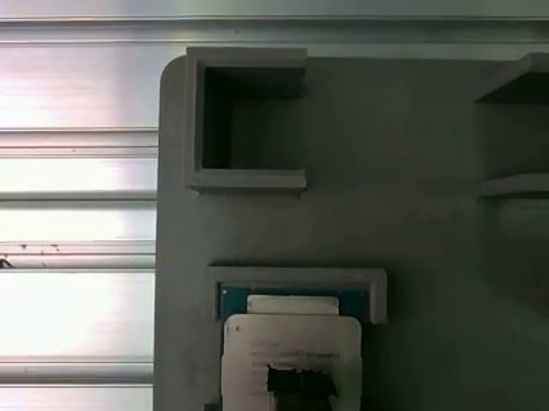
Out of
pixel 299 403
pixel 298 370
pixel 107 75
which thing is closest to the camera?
pixel 299 403

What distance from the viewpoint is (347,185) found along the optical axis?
0.600ft

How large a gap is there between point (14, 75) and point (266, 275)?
113 mm

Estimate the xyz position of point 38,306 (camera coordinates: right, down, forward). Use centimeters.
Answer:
(-8.2, 3.5, 18.7)

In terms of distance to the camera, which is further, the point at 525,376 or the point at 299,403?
the point at 525,376

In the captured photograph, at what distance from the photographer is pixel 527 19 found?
191mm

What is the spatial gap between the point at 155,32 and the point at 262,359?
0.387 feet

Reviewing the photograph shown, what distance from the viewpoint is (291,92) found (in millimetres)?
175

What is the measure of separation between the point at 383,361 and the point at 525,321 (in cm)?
5.0

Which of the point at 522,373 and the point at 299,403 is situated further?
the point at 522,373

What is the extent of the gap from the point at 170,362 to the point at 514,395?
11.6 centimetres

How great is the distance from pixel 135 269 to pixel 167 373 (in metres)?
0.036

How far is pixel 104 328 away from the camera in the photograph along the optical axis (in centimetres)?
18.7

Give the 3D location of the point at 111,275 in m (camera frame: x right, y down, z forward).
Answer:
(-0.056, 0.024, 0.187)

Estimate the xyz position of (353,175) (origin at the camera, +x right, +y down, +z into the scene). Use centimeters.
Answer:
(2.6, -1.0, 18.3)

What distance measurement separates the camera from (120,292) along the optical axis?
187mm

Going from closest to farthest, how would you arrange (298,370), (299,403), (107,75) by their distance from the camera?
(299,403) < (298,370) < (107,75)

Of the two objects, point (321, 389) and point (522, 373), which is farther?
point (522, 373)

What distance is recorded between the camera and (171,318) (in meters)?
0.182

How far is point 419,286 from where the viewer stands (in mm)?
183

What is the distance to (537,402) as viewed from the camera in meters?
0.184

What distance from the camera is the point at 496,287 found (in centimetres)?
18.4
